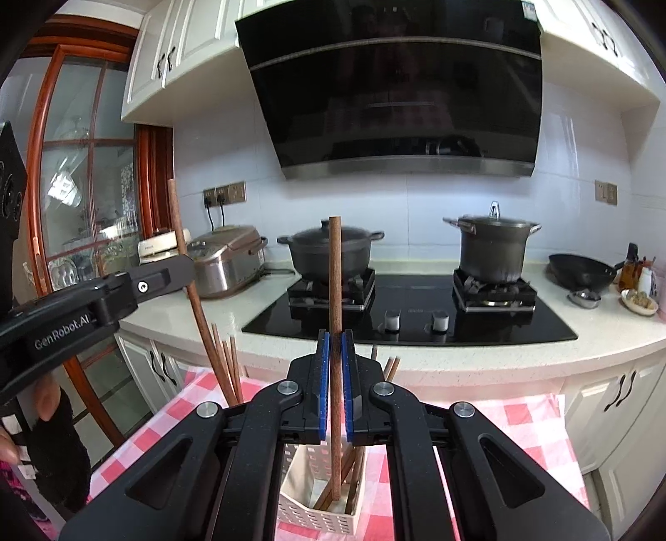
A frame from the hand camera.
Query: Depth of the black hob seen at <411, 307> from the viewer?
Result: 63.3 cm
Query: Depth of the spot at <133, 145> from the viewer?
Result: 93.6 cm
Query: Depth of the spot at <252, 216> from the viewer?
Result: 107.6 cm
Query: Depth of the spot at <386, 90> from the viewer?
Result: 59.0 cm
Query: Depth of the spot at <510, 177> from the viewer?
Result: 74.9 cm
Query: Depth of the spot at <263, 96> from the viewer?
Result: 65.0 cm
